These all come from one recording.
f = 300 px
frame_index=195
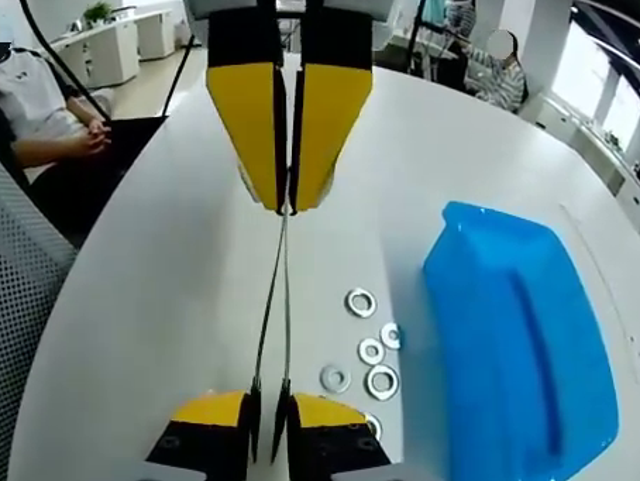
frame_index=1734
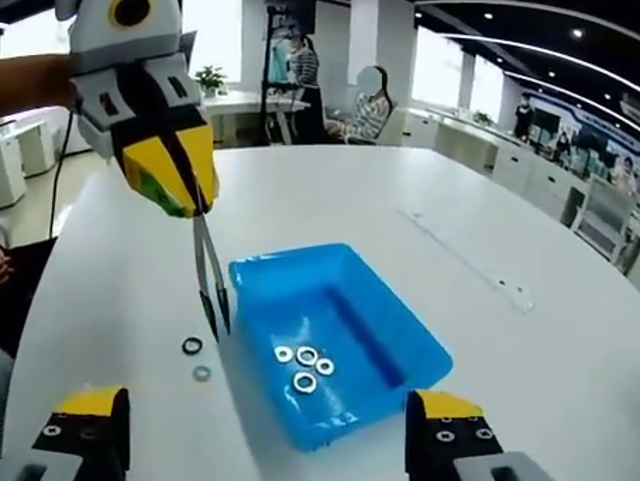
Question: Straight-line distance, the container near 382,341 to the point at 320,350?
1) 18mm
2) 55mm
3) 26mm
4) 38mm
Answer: 2

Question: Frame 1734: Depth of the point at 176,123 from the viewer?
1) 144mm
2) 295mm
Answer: 1

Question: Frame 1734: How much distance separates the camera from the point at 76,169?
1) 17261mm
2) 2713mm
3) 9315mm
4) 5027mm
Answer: 2

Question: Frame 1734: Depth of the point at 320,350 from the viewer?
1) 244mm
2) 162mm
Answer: 1

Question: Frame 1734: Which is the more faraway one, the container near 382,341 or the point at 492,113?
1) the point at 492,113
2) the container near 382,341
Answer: 1

